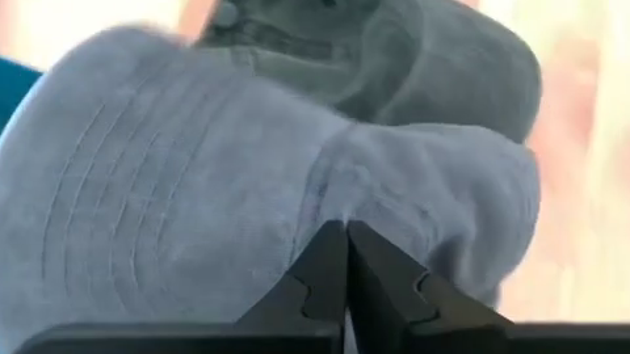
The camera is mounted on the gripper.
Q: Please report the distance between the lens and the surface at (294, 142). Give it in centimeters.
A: Depth: 12.1 cm.
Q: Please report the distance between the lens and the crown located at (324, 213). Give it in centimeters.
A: Depth: 11.6 cm.
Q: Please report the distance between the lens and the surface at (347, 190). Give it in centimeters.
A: Depth: 11.7 cm.
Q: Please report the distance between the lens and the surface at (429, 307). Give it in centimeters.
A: Depth: 6.3 cm.
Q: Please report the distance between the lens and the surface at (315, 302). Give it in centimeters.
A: Depth: 6.5 cm.
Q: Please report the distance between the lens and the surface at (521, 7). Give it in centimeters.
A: Depth: 32.4 cm.
